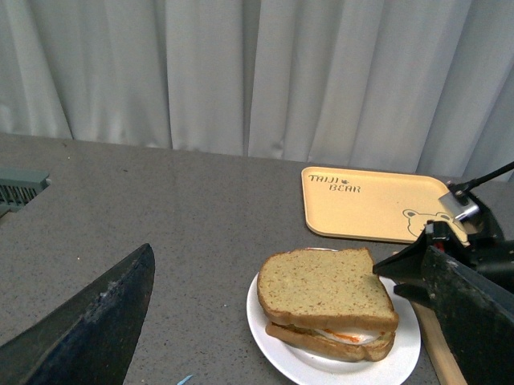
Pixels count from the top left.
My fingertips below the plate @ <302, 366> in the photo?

no

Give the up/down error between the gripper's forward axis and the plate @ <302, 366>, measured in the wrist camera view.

down 240 mm

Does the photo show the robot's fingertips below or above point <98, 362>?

above

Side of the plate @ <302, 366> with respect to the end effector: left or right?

right

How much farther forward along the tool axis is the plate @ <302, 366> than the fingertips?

around 115 mm

